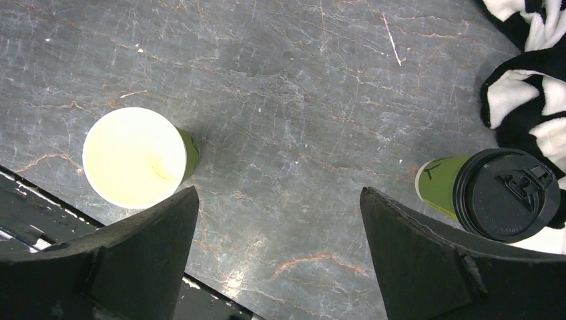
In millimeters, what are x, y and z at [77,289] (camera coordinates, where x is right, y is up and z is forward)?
(-44, -28, 62)

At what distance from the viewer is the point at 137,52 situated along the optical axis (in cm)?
35.1

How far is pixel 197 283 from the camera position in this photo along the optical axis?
36.6 centimetres

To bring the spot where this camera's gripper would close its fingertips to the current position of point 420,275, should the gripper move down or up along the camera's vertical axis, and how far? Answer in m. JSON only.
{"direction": "down", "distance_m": 0.017}

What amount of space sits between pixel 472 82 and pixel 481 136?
0.071m

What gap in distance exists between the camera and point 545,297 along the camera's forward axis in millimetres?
49

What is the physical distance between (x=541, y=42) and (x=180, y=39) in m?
0.437

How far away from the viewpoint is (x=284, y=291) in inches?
14.59

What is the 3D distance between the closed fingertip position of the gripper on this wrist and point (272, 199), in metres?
0.218

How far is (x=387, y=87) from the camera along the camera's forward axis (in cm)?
36.5

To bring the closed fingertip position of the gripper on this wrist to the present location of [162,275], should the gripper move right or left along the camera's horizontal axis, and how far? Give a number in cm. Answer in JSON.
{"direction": "left", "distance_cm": 4.2}

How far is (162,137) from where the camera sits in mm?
251

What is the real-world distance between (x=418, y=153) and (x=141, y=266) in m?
0.360

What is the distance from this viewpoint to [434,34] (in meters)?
0.365

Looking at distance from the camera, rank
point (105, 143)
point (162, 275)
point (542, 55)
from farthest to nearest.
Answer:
point (542, 55) → point (105, 143) → point (162, 275)

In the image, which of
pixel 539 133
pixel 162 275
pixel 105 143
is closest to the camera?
pixel 162 275

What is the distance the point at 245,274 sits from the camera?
36.8 centimetres

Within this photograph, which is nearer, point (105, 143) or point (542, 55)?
point (105, 143)

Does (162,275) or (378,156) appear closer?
(162,275)

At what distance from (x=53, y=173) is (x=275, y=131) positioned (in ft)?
0.918

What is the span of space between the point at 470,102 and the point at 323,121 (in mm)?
193

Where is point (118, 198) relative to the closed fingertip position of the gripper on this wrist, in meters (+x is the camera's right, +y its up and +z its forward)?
(-0.141, -0.016, 0.100)

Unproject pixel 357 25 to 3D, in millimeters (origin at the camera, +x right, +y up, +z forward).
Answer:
(95, 171, 360)

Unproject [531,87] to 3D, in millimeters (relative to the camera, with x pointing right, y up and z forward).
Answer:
(300, 88, 343)

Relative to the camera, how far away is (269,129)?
36.1 centimetres

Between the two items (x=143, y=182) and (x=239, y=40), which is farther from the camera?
(x=239, y=40)

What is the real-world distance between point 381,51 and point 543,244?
315 millimetres
